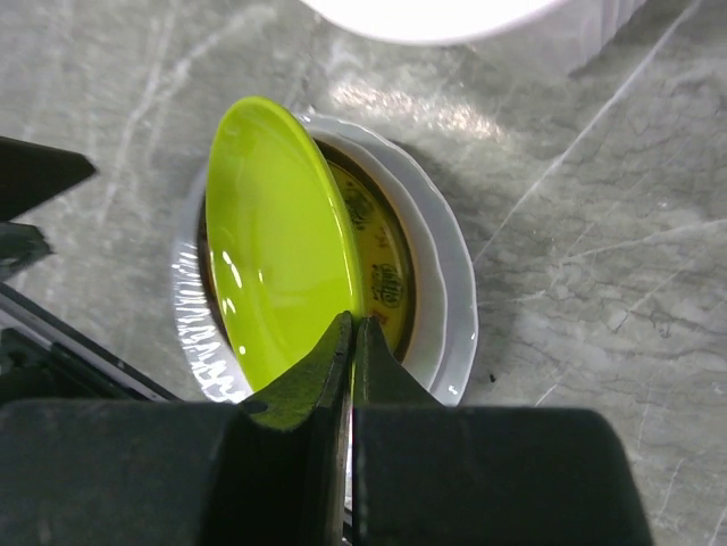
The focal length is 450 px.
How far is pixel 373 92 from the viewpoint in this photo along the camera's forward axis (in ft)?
0.86

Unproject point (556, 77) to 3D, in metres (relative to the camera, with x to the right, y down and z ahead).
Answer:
(0.090, -0.095, 0.217)

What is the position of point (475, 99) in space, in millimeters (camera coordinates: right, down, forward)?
(55, -91, 236)

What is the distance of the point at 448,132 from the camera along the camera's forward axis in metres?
0.24

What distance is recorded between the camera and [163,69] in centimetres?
33.9

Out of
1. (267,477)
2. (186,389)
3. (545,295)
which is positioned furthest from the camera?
(186,389)

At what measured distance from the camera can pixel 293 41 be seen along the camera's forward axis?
0.28 metres

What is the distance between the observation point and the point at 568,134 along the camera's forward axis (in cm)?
21.8

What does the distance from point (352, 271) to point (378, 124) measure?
148mm

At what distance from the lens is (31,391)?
43.2 cm

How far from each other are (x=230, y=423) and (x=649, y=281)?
0.746ft

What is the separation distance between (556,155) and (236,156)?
15.7 cm

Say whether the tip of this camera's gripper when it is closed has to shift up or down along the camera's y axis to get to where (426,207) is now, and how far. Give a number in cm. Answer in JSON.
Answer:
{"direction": "up", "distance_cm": 4.8}

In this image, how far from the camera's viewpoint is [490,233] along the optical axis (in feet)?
0.80

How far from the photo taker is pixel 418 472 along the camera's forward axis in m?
0.03

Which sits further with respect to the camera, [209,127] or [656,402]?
[209,127]

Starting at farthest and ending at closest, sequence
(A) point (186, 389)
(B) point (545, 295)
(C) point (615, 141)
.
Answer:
(A) point (186, 389) → (B) point (545, 295) → (C) point (615, 141)

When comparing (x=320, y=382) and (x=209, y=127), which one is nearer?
(x=320, y=382)

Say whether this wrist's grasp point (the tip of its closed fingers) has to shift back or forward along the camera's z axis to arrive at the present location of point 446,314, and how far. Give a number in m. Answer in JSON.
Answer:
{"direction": "forward", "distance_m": 0.059}

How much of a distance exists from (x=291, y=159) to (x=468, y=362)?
12.4cm

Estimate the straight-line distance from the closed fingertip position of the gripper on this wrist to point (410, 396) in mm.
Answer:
69

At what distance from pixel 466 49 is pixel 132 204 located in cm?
29.8

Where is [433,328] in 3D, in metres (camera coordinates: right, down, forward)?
(0.029, 0.027, 0.212)

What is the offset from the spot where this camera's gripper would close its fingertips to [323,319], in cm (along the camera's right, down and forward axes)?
(-1.6, 0.2, 4.5)

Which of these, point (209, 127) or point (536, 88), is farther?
point (209, 127)

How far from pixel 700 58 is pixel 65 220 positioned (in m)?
0.50

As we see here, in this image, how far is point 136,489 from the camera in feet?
0.10
